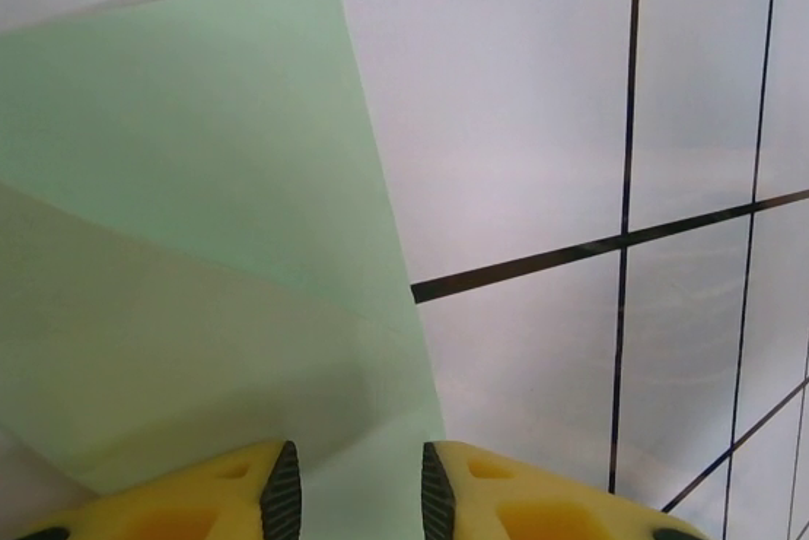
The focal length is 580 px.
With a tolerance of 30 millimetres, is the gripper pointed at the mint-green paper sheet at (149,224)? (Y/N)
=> N
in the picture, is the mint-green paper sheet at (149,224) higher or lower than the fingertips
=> higher
